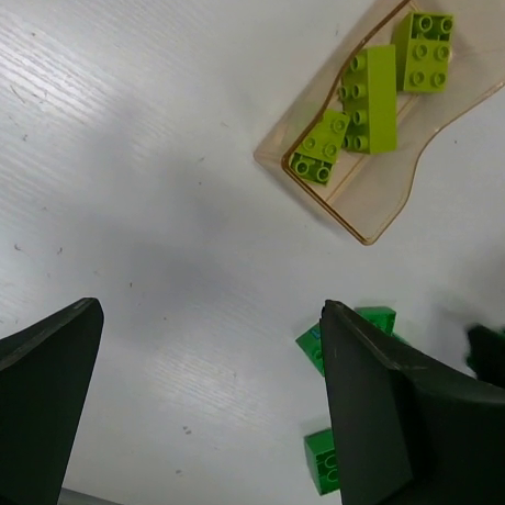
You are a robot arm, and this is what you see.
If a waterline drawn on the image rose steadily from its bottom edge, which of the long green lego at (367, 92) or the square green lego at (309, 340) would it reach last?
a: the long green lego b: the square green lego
a
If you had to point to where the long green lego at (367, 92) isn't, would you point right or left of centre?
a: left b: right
a
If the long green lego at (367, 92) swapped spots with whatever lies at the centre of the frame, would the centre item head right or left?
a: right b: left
a
